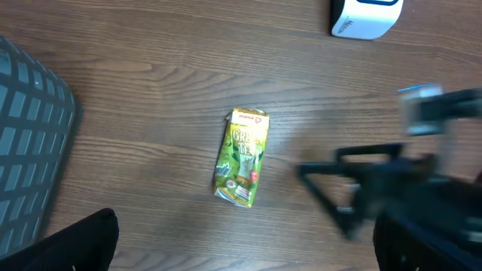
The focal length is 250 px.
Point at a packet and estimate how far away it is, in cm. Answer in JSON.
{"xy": [242, 153], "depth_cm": 33.9}
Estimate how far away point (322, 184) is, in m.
0.391
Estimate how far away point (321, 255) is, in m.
0.382
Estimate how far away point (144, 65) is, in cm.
38.1
